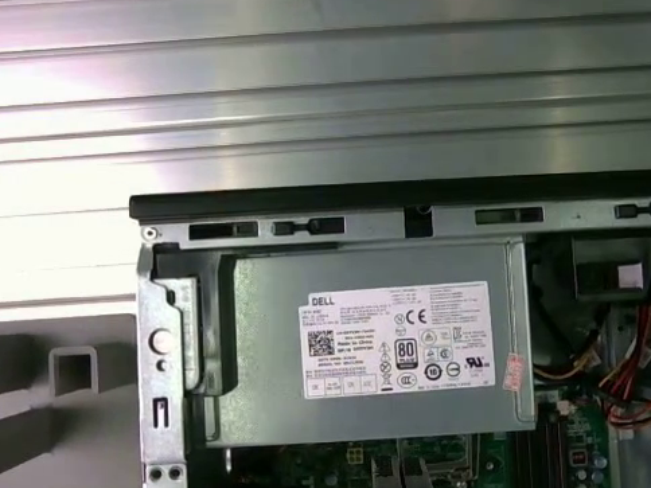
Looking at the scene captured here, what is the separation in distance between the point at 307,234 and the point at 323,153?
18.8 centimetres

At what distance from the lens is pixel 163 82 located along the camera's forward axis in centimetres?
39.9

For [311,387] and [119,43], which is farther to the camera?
[119,43]

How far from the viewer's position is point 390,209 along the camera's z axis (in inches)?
8.16

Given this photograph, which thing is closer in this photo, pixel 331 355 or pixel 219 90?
pixel 331 355

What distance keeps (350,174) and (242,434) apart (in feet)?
0.720

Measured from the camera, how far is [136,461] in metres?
0.366

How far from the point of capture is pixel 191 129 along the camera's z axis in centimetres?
39.4

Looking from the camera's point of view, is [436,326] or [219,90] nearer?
[436,326]

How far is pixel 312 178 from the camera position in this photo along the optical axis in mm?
385

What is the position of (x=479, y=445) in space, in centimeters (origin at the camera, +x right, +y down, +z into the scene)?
(10.1, 13.3, 33.6)

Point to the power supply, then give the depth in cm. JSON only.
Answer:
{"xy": [265, 352], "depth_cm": 21.5}

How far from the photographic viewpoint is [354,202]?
20.8 cm

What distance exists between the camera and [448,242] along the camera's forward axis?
0.213 m

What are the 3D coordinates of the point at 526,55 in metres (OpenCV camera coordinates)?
(0.147, -0.137, 0.385)

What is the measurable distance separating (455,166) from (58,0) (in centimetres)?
31.3

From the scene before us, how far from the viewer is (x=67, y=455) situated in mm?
369

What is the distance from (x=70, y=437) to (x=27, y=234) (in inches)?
5.76
